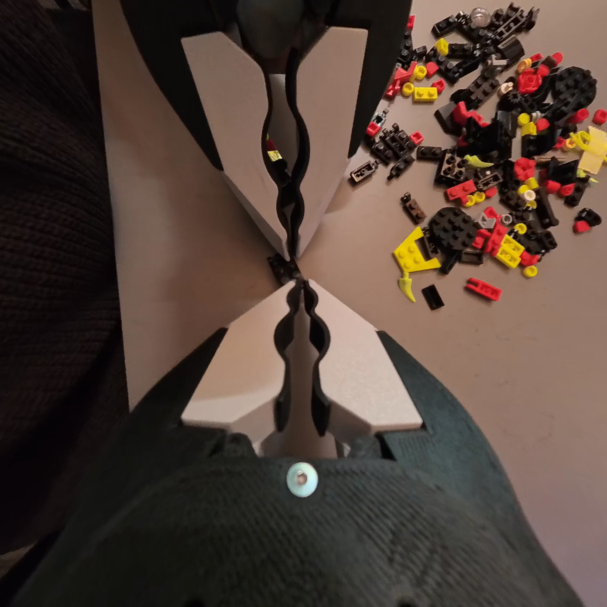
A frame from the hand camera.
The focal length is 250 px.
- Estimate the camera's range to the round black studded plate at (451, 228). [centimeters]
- ~17.0 cm
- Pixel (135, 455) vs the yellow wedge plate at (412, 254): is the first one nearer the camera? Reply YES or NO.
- YES
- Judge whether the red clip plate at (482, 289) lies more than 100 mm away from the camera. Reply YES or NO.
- YES
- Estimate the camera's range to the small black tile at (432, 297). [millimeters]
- ~174 mm
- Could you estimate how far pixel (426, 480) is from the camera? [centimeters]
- ~5.0 cm
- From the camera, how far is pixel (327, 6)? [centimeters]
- ~8.2 cm
